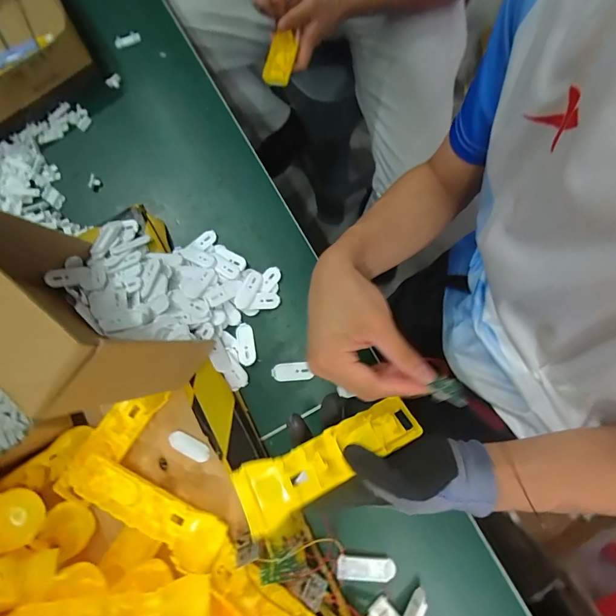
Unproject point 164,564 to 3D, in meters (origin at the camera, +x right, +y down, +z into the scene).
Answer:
(-0.145, 0.259, 0.366)

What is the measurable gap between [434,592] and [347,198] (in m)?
0.984

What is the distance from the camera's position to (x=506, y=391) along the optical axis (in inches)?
17.00

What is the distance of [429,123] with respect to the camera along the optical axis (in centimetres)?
65.4

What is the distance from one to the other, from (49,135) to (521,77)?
0.585 meters

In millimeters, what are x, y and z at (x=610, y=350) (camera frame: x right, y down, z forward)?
(238, 34, 285)

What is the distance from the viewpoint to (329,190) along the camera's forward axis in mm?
1055

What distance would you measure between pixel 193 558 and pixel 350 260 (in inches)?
12.87

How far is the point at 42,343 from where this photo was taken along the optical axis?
0.750 feet

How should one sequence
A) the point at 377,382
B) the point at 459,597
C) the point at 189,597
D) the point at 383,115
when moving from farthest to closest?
the point at 383,115 > the point at 459,597 > the point at 189,597 > the point at 377,382

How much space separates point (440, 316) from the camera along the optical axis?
509mm

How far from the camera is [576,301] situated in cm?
27.6

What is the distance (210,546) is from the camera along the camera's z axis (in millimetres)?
366

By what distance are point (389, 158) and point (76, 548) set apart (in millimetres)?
734

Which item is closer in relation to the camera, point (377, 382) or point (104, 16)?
point (377, 382)

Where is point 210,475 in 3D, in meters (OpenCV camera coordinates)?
(-0.106, 0.182, 0.394)

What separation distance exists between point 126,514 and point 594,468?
447 millimetres

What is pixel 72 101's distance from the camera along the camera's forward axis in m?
0.499

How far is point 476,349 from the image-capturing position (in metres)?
0.451

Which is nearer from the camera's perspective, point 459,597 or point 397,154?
point 459,597

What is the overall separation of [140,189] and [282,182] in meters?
0.816

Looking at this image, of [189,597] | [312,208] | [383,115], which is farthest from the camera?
[312,208]

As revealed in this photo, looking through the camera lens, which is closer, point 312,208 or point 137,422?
point 137,422
